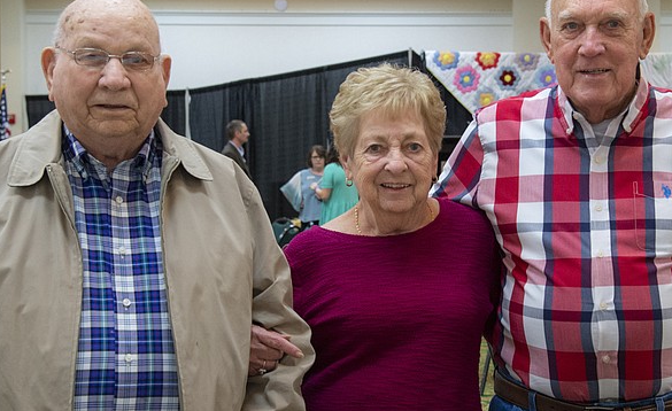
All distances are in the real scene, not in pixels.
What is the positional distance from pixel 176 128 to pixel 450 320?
10821 millimetres

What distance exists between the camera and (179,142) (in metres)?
1.82

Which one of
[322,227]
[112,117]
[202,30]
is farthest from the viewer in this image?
[202,30]

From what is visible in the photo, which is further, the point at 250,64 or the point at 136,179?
the point at 250,64

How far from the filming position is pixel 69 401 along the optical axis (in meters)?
1.54

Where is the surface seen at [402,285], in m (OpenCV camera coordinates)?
(0.14, 0.17, 1.89)

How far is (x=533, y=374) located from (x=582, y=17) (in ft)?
2.46

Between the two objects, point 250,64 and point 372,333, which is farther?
point 250,64

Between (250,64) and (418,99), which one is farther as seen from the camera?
(250,64)

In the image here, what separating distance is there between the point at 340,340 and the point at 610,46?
828 mm

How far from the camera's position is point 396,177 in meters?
1.88

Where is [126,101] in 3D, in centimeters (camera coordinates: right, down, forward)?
(-39, -20, 168)

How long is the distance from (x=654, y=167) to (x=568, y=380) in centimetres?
47

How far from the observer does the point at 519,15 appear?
1176 centimetres

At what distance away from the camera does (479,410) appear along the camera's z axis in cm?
196

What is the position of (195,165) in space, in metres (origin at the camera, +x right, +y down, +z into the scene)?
(-0.28, -0.08, 1.78)

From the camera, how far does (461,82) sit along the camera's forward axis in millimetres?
10397

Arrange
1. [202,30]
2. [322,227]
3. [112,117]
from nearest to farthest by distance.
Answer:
1. [112,117]
2. [322,227]
3. [202,30]

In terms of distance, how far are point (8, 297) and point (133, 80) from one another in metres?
0.46

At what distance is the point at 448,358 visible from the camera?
1879mm

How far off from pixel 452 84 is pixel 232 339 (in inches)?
354

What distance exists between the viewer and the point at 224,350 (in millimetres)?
1669

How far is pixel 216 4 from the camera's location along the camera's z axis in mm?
12264
